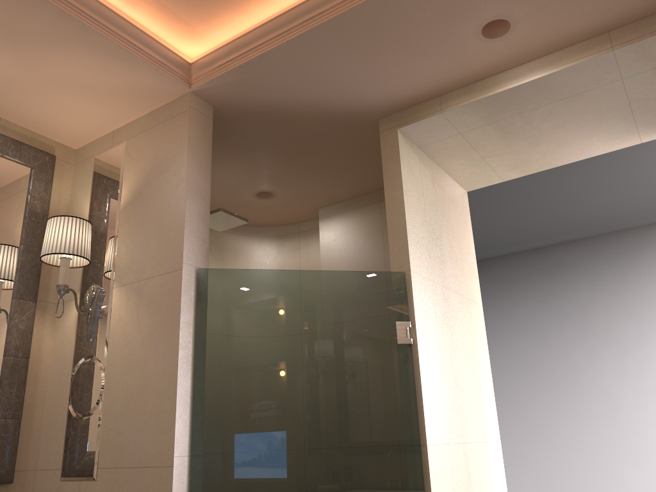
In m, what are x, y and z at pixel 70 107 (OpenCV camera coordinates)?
(-1.03, -0.55, 2.28)

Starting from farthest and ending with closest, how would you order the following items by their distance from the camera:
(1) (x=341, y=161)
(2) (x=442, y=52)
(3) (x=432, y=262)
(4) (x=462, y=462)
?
(1) (x=341, y=161) > (3) (x=432, y=262) > (4) (x=462, y=462) > (2) (x=442, y=52)

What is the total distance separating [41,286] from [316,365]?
11.6ft

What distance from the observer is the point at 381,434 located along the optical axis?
522cm

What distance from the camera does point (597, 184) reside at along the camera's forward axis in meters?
3.54

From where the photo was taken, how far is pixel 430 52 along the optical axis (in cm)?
205

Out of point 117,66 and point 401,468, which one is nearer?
point 117,66

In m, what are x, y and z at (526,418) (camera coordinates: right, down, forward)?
(1.54, 1.34, 4.40)

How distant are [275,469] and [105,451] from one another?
332 centimetres

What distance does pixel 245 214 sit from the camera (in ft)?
11.1

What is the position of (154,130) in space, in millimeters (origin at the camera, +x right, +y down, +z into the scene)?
(-694, -463, 2276)

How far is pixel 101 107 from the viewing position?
2.28 m

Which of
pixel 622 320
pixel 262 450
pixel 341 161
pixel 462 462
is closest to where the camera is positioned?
pixel 462 462

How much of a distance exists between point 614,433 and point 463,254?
2306mm

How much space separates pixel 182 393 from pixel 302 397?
144 inches

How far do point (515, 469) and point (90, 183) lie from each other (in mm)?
3690

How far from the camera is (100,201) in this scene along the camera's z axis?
92.7 inches

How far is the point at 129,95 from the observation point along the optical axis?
221cm

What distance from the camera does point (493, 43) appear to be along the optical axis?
201 cm

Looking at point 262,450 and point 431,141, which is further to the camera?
point 262,450

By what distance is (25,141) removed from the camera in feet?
7.84

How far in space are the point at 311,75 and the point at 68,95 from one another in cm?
95

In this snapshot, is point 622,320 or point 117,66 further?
point 622,320
